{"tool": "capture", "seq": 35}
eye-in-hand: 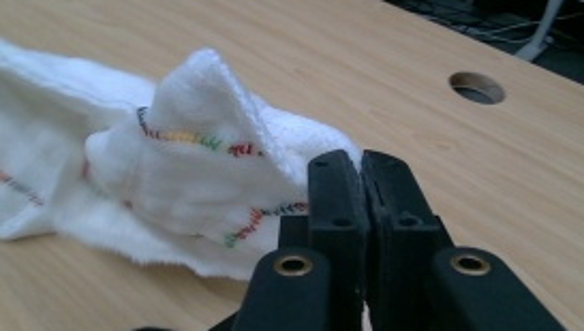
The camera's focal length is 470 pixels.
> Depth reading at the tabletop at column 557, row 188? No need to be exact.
Approximately 31 cm.
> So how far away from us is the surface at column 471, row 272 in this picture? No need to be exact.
Approximately 7 cm.
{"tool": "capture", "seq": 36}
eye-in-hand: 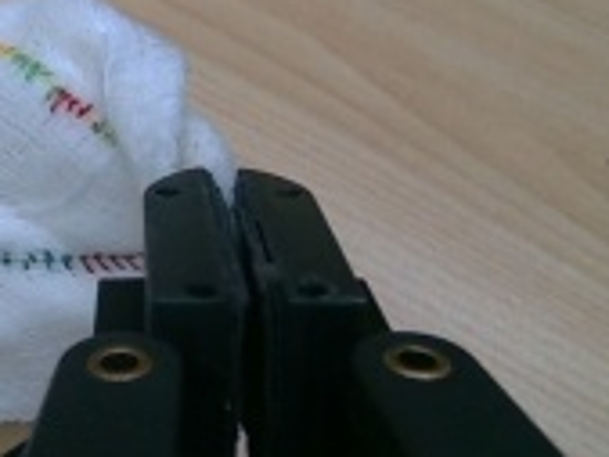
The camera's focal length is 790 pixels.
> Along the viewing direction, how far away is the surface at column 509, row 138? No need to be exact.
Approximately 20 cm.
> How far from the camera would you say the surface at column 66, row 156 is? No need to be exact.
Approximately 13 cm.
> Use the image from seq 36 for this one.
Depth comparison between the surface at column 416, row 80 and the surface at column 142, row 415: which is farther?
The surface at column 416, row 80.
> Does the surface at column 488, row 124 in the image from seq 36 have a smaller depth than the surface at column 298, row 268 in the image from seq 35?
No.
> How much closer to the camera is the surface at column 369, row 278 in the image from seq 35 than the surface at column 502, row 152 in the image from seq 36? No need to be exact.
11 cm.
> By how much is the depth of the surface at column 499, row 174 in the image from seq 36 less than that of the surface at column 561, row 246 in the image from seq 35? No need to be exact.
8 cm.
